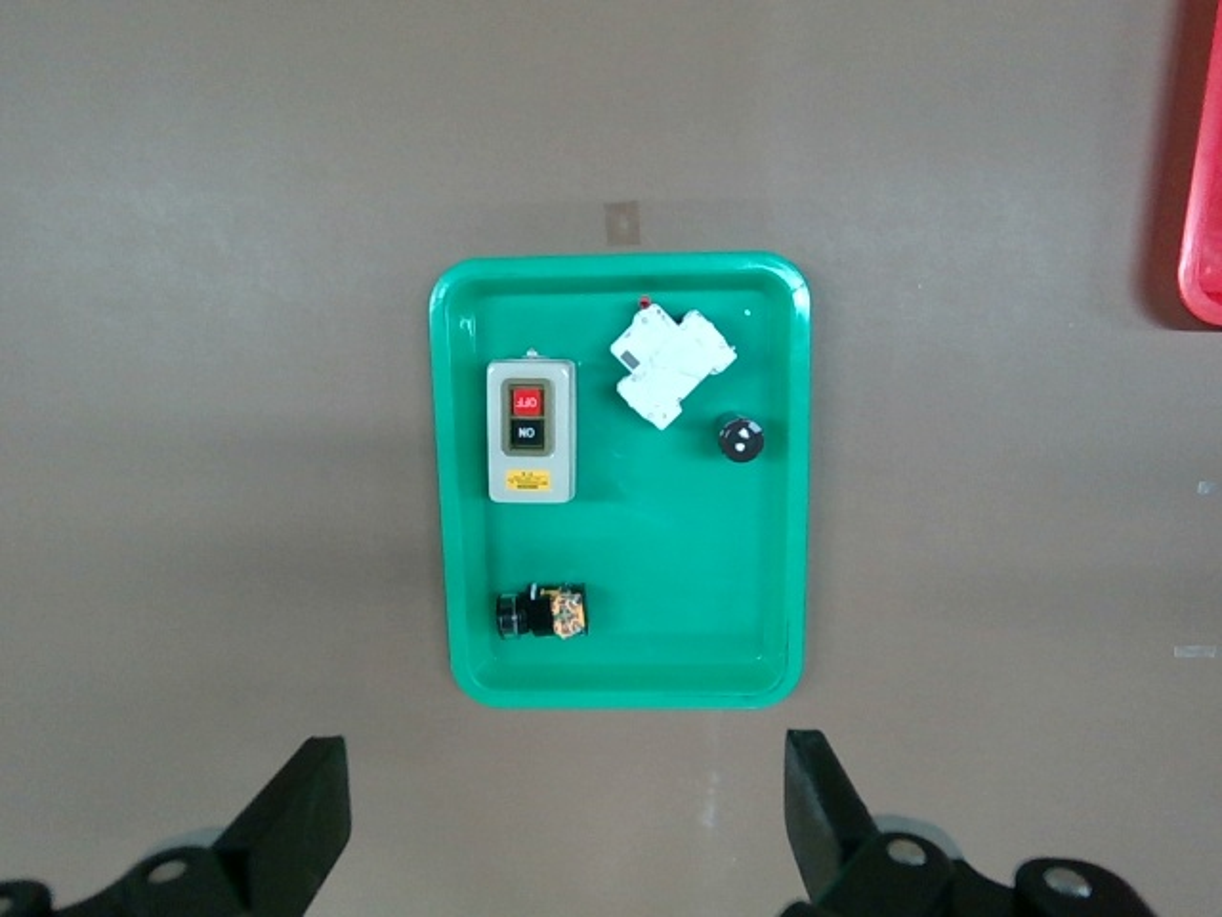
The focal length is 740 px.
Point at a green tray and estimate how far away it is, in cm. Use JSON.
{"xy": [680, 539], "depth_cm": 56.1}
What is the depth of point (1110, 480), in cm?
54.0
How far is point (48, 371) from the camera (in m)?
0.562
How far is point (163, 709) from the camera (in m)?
0.609
